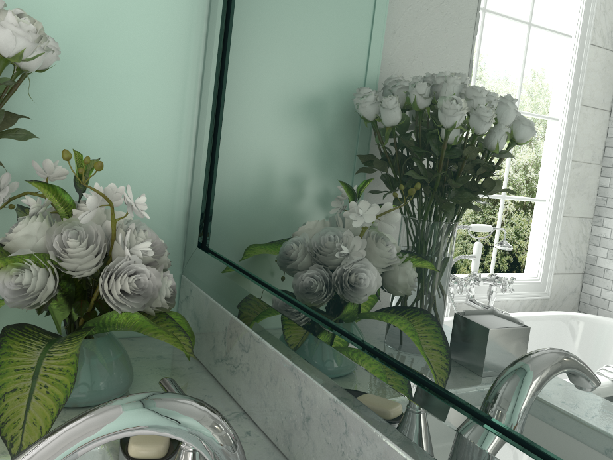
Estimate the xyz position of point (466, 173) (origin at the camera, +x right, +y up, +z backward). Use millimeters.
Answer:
(157, 55, -573)

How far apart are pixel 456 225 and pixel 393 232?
0.10m

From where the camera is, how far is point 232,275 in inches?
40.2

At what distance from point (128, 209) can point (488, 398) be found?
56 centimetres

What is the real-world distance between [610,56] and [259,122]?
2.05 feet

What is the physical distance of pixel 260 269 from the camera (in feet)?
3.15

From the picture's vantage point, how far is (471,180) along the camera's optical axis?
1.86ft

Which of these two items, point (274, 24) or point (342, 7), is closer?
point (342, 7)

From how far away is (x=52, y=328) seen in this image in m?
1.15

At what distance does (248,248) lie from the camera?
1.00 m

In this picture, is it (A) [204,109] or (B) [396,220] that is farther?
(A) [204,109]

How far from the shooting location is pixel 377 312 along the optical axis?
0.69m

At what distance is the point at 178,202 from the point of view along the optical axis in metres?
1.23

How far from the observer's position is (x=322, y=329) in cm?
77

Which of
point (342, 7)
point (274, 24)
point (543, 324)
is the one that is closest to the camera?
point (543, 324)

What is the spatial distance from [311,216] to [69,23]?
2.02 ft

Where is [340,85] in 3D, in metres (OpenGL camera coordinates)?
(0.05, 0.19, -0.77)

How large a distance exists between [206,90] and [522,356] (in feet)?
2.80

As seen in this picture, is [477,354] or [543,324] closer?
[543,324]

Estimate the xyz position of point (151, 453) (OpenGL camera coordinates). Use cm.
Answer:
(-19, -27, -74)

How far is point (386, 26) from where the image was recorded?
69 centimetres

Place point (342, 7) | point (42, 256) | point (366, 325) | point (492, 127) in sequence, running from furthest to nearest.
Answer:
point (42, 256), point (342, 7), point (366, 325), point (492, 127)

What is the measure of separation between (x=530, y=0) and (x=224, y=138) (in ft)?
2.29
